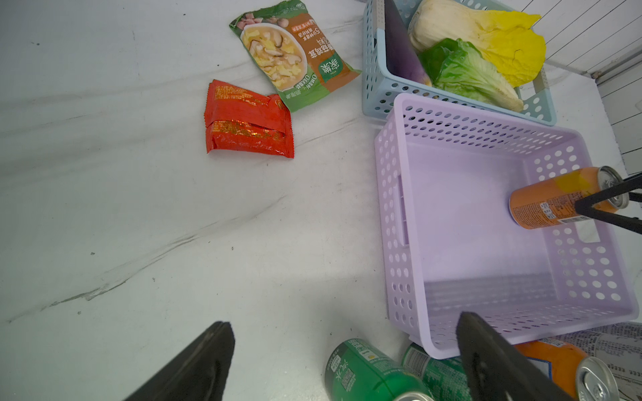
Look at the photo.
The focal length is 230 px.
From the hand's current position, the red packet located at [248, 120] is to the left.
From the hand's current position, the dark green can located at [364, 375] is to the right.
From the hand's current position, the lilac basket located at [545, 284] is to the right.
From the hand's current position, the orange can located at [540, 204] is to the right.
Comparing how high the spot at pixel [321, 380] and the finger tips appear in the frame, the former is lower.
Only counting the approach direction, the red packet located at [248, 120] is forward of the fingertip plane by 8 in.
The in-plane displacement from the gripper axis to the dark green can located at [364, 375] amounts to 1 in to the right and 4 in down.
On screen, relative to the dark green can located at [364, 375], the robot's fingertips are higher.
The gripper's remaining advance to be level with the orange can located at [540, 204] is 9 in.
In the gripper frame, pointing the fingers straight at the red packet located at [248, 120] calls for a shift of 4 in to the left and 2 in up.
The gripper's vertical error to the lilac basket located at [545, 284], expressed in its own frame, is 7 in down.
